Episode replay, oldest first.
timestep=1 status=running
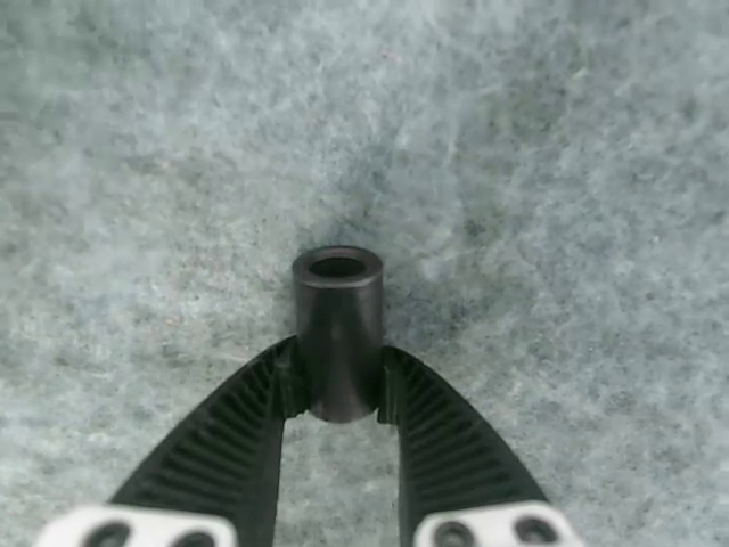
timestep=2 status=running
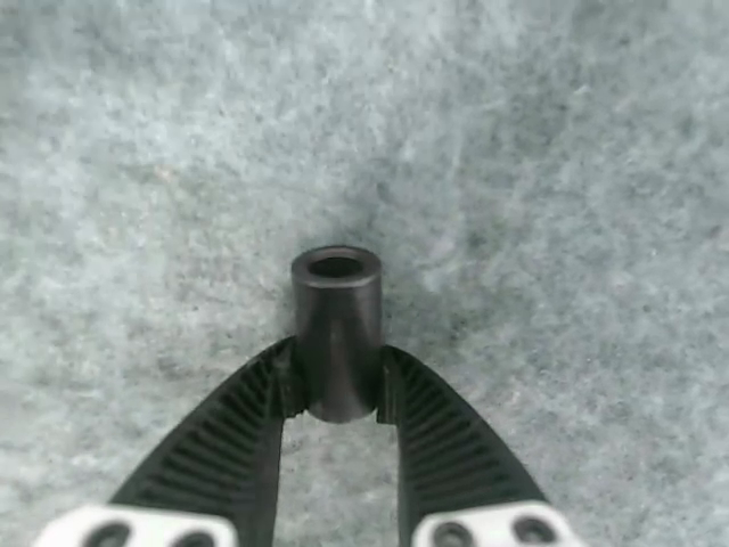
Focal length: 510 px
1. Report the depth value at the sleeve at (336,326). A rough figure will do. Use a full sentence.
The picture puts the sleeve at (336,326) at a depth of 104 millimetres.
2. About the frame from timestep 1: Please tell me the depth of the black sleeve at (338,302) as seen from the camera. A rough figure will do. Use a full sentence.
In camera coordinates, the black sleeve at (338,302) has a depth of 102 millimetres.
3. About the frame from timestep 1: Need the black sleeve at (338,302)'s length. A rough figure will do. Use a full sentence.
In real life, the black sleeve at (338,302) is about 39 millimetres long.
